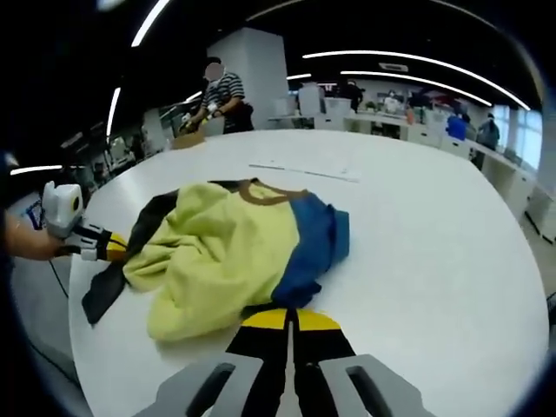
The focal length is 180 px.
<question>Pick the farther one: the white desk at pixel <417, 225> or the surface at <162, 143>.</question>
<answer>surface at <162, 143></answer>
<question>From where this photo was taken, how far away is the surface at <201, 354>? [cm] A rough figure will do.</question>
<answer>11</answer>
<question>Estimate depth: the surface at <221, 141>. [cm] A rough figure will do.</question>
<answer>100</answer>
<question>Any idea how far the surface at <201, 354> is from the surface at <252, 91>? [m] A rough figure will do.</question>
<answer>2.91</answer>
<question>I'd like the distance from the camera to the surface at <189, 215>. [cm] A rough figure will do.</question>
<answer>22</answer>
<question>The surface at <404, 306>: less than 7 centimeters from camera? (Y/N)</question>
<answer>N.</answer>
